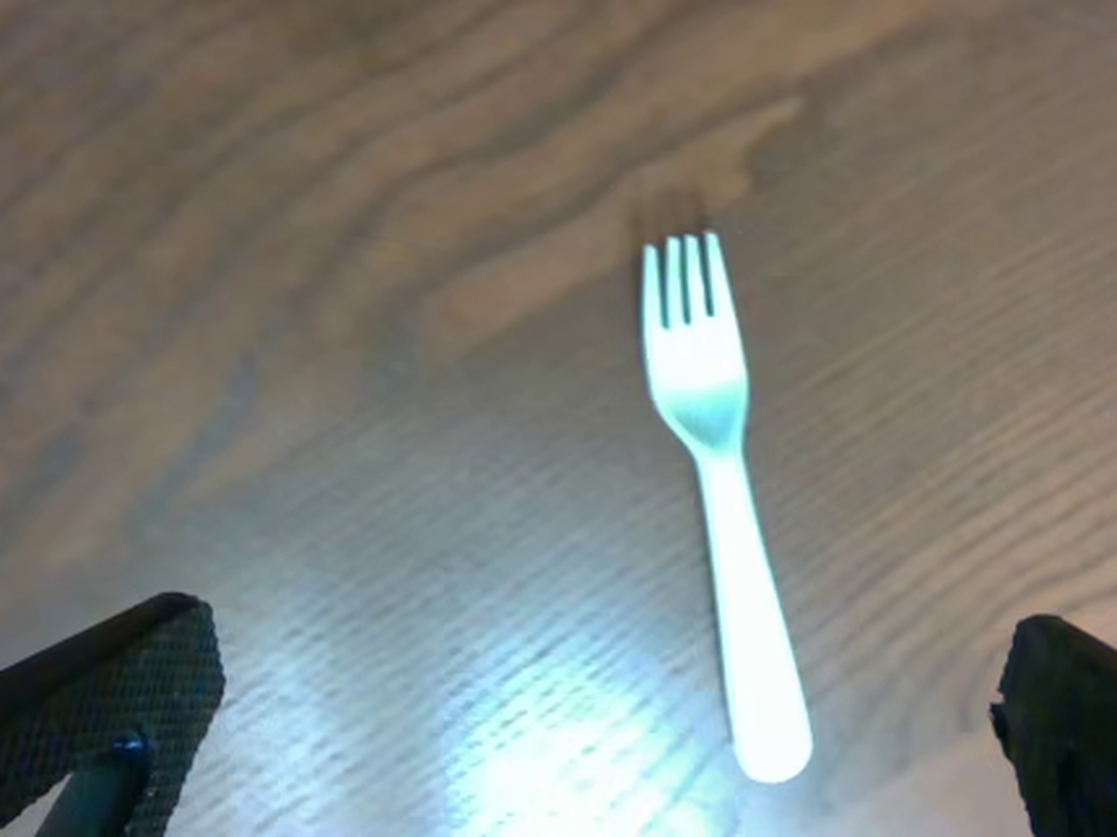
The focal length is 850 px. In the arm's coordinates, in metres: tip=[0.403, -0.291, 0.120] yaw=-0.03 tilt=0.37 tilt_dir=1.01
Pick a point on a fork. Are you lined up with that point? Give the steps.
Fork: pixel (694, 341)
Going straight down, the gripper lands at: (511, 443)
Error right in the picture ≈ 0.046 m
Error up in the picture ≈ 0.026 m
Picture right, in the arm's axes = (cos(yaw), sin(yaw)) = (cos(-0.03), sin(-0.03)) = (1.000, -0.030)
Picture up, in the arm's axes = (-sin(yaw), cos(yaw)) = (0.030, 1.000)
Move = error right × picture right + error up × picture up = 0.046 × (1.000, -0.030) + 0.026 × (0.030, 1.000) = (0.047, 0.025) m
New position = tip + move = (0.403, -0.291) + (0.047, 0.025) = (0.450, -0.266) m
Length of the move = √(0.047² + 0.025²) = 0.053 m
Lined up (within 0.02 m)? 0.053 ≥ 0.02, so no
